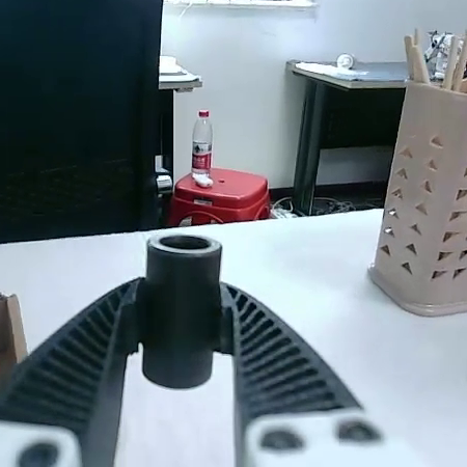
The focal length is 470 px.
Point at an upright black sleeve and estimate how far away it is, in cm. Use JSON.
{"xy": [182, 336], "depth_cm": 12.0}
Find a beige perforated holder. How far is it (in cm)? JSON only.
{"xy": [460, 219], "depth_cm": 30.0}
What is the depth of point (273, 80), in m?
1.754
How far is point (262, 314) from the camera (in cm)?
11.4
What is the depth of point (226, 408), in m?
0.260
